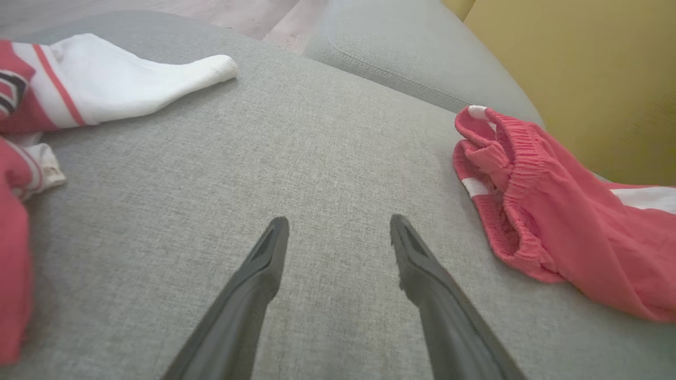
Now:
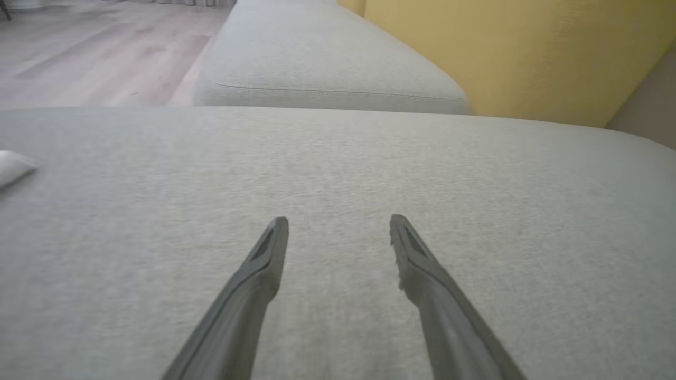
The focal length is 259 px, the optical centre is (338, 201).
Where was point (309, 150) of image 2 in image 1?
[434, 137]
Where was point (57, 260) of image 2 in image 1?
[274, 154]
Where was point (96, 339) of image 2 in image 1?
[312, 216]
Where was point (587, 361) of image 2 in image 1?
[618, 354]
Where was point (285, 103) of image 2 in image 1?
[389, 86]
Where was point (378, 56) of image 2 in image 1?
[480, 69]
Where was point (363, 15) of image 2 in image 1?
[464, 19]
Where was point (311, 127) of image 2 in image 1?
[432, 118]
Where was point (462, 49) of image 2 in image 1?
[557, 89]
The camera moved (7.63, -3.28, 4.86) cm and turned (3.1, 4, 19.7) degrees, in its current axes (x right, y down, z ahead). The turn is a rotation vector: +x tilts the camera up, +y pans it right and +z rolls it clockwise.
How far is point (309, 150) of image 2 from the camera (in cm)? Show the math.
Same point in image 1: (434, 137)
Lens distortion: small
Corrected for the turn = (434, 137) rotated by (-3.1, -4, -19.7) degrees = (389, 128)
Parallax in x = 389 - 309 = 80 px
Pixels from centre = 389 - 338 = 51 px
Depth = (focal length * move right - pixels from centre * move ahead) / parallax = (259 * 7.63 - 51 * 4.86) / 80 = (1976.17 - 247.86) / 80 = 1728.31 / 80 = 21.6 cm
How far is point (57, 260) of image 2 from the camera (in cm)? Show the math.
Same point in image 1: (274, 154)
Lens distortion: too large to triangulate
Depth by eye ~ 11.8 cm
